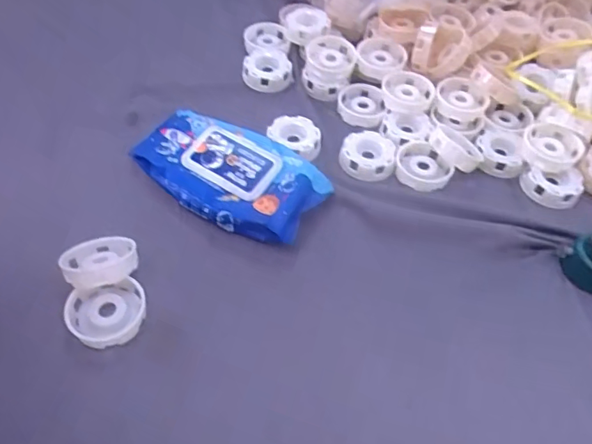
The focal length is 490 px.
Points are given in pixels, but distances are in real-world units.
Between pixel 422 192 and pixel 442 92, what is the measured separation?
153 millimetres

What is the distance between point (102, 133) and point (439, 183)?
1.297ft

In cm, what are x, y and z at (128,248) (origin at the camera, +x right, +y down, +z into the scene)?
(-15.3, 2.4, 45.2)

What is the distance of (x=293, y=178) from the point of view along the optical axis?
503mm

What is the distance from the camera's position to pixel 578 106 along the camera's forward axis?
0.589m

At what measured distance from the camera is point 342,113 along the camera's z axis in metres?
0.610

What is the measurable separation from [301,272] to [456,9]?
45.2cm

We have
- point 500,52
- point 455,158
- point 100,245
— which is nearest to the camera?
point 100,245

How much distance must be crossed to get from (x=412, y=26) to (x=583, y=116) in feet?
0.767

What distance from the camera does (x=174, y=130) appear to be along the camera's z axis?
1.767ft

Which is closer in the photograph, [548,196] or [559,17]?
[548,196]

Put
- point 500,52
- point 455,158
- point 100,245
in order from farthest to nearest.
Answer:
point 500,52 → point 455,158 → point 100,245

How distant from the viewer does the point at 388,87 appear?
624 millimetres

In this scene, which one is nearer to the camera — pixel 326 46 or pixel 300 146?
pixel 300 146

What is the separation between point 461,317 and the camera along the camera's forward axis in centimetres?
45.8

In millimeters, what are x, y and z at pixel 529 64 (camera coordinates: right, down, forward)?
(302, -203, 640)

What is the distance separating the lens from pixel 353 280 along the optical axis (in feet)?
1.576

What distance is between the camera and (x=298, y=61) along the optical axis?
638 millimetres

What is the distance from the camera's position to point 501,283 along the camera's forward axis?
48.1 cm

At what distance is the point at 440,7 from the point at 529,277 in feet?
1.328

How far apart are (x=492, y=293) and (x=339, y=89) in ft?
1.005

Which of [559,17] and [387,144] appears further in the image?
[559,17]

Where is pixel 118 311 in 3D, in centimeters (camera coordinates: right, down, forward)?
(-15.3, 7.7, 42.8)
